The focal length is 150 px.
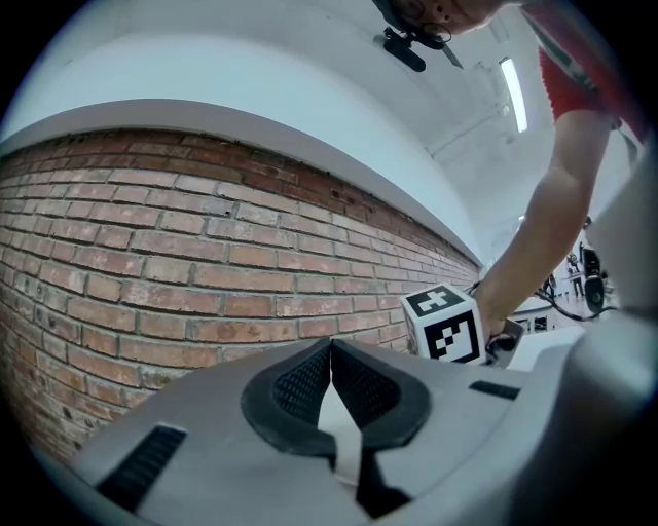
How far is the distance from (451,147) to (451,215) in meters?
1.605

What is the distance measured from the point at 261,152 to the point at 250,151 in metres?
0.040

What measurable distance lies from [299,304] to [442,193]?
1618 mm

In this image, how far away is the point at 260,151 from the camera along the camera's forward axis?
17.53 inches

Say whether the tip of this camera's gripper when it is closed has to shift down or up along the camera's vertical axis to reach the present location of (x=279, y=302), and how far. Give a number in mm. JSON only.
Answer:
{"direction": "down", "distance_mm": 44}

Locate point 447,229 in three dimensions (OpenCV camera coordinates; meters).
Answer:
(0.871, -0.251, 0.977)

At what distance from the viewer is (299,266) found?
1.392 ft

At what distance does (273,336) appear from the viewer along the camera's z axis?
0.339 meters

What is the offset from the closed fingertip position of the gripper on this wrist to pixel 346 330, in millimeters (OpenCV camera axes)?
(44, 152, 342)

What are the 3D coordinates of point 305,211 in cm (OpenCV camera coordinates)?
(-7.9, -17.1, 48.8)

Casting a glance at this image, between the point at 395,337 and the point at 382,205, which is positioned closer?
the point at 395,337

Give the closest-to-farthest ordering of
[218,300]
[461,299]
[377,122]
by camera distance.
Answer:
[461,299]
[218,300]
[377,122]

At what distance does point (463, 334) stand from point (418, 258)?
832 millimetres

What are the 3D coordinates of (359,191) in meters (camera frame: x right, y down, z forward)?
(0.136, -0.334, 0.677)

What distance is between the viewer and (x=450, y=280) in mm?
1113

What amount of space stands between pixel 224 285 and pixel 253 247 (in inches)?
4.59

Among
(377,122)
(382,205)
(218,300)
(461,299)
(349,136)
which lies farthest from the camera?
(377,122)

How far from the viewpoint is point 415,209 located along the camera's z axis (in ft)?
2.506

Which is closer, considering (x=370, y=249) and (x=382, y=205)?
(x=370, y=249)

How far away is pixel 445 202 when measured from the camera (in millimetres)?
1165

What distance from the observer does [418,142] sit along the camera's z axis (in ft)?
5.139

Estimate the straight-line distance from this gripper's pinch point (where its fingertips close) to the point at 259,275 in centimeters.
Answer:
30.7

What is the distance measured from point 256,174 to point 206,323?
1.435ft

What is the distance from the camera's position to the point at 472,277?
1786 mm

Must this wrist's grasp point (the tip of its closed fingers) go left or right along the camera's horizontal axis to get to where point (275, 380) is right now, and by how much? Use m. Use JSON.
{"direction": "left", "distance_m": 0.031}

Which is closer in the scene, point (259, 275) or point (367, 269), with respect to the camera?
point (259, 275)

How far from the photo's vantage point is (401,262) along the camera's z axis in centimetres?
71.9
